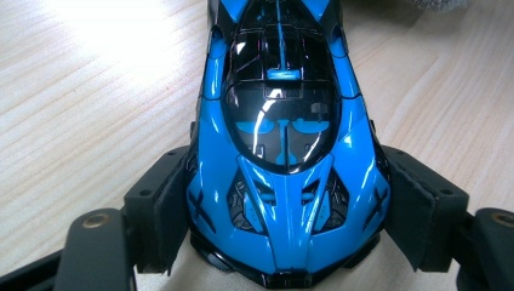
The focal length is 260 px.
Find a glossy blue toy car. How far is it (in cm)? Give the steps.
Position in the image: (287, 194)
Edges: (192, 143), (378, 143)
Apparent size = 378 - 192 = 186 px
Physical size ~ 5.8 cm
Depth = focal length * physical size / apparent size = 260 * 5.8 / 186 = 8.1 cm
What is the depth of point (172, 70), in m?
0.14
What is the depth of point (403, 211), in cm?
7.3
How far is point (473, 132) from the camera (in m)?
0.12
